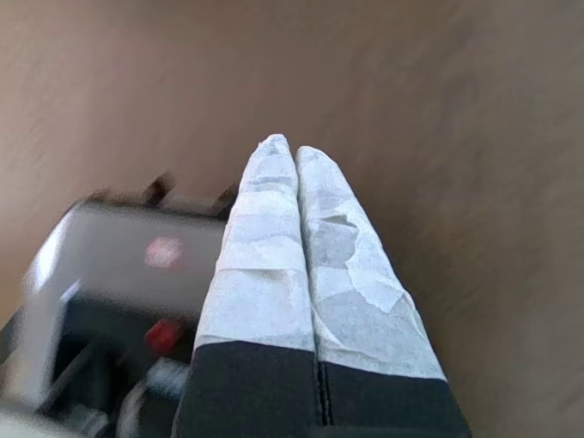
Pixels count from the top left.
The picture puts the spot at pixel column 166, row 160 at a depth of 81.7 centimetres.
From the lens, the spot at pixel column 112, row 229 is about 56.3 centimetres away.
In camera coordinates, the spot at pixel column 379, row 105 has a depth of 68.0 centimetres.
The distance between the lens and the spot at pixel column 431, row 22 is 64.0 centimetres.
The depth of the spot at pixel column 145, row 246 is 54.9 centimetres.
